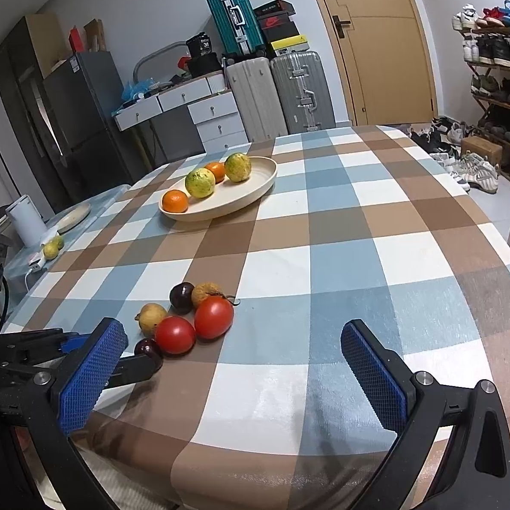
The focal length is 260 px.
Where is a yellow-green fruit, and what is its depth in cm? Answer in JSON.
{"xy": [238, 164], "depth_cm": 41.1}
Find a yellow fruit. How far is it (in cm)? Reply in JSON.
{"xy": [50, 249], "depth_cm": 70.8}
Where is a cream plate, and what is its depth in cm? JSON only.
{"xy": [264, 166], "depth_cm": 43.6}
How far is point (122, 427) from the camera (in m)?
0.150
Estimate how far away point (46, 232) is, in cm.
93.6
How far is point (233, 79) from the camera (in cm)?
158.7
